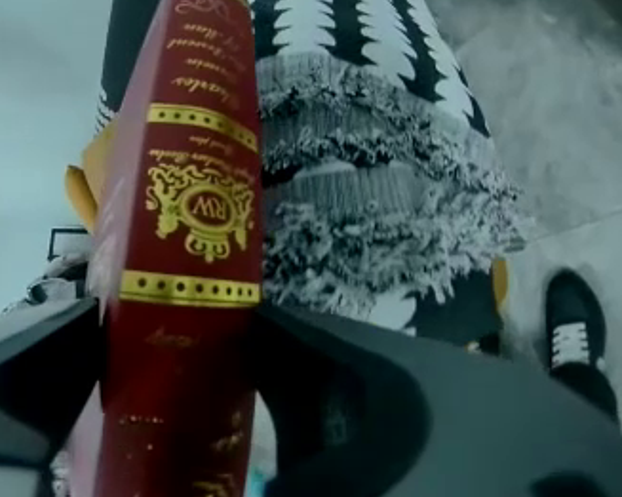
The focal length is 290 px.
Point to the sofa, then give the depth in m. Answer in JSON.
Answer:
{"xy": [347, 8], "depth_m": 0.188}

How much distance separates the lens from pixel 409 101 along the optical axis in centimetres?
19.8

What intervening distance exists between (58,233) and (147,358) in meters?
3.31

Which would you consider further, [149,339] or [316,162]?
[316,162]

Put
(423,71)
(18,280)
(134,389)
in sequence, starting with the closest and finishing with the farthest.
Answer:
1. (134,389)
2. (423,71)
3. (18,280)

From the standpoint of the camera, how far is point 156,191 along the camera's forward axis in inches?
2.89

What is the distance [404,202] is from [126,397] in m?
0.18

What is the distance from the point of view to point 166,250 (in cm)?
7.4

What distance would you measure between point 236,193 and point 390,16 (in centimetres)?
22.8

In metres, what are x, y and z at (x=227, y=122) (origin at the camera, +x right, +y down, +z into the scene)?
(-0.026, -0.041, 0.087)

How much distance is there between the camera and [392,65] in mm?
193

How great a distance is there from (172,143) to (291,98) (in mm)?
119

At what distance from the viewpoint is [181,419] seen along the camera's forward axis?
2.99 inches

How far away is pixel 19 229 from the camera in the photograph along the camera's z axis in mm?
2004

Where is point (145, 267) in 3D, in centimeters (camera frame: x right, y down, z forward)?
(-4.4, 0.7, 7.1)

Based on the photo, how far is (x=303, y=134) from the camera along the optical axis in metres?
0.17

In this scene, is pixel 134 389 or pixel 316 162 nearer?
pixel 134 389

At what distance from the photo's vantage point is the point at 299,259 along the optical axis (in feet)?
0.58
